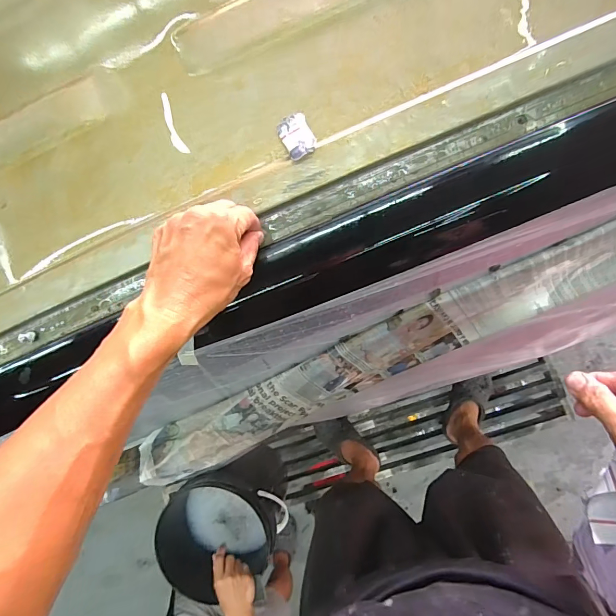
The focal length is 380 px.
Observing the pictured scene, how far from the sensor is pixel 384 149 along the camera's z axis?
0.378 meters

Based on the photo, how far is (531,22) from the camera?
0.365m

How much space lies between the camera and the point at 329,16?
0.373m

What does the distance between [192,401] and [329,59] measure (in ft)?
1.477

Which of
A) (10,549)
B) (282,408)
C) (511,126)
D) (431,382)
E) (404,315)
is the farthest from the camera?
(431,382)

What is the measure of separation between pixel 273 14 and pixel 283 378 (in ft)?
1.357

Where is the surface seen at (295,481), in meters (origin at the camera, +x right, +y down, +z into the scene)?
(-0.045, 0.605, 1.329)

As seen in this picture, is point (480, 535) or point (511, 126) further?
point (480, 535)

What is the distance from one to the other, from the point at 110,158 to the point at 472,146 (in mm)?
377

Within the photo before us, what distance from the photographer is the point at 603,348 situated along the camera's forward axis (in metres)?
1.856

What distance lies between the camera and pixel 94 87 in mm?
395

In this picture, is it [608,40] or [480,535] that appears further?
[480,535]

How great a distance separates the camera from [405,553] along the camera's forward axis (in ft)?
1.702

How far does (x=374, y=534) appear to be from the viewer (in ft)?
2.014

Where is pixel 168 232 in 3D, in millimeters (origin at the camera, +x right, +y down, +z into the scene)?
(-117, -63, 320)

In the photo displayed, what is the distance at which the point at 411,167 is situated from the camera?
1.273ft

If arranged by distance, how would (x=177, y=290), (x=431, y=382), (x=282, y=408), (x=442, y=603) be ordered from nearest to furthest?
(x=177, y=290)
(x=442, y=603)
(x=282, y=408)
(x=431, y=382)

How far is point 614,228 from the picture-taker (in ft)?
1.439

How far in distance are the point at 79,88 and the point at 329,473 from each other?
1226mm

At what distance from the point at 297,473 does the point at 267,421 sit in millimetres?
840

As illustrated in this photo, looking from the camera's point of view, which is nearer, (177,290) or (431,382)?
(177,290)

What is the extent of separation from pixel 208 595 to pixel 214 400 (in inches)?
29.29

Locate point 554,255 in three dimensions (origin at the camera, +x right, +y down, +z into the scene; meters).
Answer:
(0.293, -0.063, 0.452)
